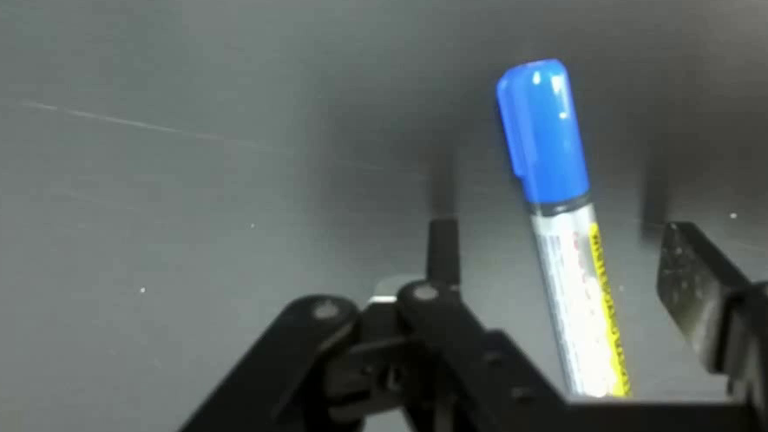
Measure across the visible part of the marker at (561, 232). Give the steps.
Real span: about 1.7 cm
Edge pixels: (536, 238), (597, 225)
Span in the image = sqrt((597 - 536)^2 + (238 - 225)^2) = 62 px
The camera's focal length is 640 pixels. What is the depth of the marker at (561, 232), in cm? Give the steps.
Depth = focal length * real span / span in the image = 640 * 1.7 / 62 = 17.5 cm
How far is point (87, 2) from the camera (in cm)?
18.1
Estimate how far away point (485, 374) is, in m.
0.092
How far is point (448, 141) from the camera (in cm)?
18.5
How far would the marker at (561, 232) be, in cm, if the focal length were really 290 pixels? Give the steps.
Depth = focal length * real span / span in the image = 290 * 1.7 / 62 = 8.0 cm
